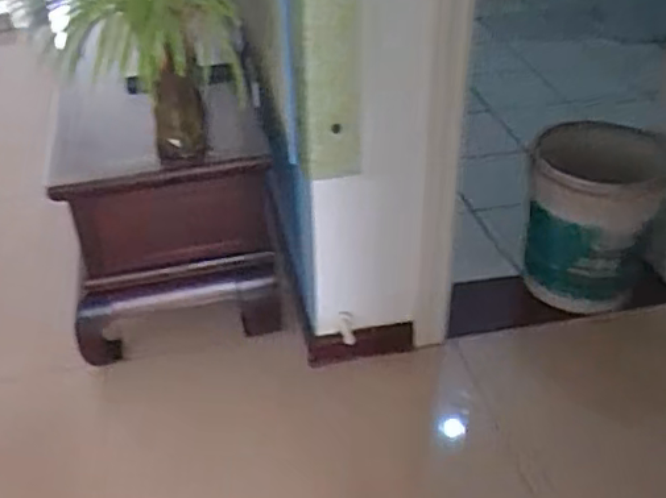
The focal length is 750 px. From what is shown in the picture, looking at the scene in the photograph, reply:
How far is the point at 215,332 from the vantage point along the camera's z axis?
1721 mm

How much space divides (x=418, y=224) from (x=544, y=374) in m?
0.453

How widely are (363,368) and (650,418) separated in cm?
59.3

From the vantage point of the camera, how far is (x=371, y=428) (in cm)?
151.4

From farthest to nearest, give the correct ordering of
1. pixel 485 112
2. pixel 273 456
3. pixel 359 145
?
pixel 485 112 > pixel 273 456 > pixel 359 145

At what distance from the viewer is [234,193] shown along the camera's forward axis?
1472 millimetres

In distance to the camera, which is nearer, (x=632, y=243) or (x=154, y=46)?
(x=154, y=46)

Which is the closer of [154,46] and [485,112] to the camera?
[154,46]

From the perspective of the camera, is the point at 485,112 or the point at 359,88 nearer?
the point at 359,88

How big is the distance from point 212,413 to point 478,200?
0.942 m

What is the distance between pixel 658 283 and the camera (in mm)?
1727

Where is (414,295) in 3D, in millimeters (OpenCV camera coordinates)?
(167, 96, 1548)

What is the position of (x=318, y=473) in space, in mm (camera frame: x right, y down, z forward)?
(-29, 435, 1464)

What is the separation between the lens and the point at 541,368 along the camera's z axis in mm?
1629

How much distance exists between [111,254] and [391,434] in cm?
71.1

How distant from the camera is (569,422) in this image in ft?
5.231

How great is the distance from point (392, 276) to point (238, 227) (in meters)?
0.328

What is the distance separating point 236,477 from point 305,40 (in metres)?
0.865

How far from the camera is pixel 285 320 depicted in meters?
1.662

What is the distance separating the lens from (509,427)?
1.608 meters

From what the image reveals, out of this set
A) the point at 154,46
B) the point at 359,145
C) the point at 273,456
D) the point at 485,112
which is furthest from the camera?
the point at 485,112

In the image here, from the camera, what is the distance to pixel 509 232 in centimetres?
204.0

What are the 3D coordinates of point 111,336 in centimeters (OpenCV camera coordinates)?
(-49.0, 19.4, 164.2)
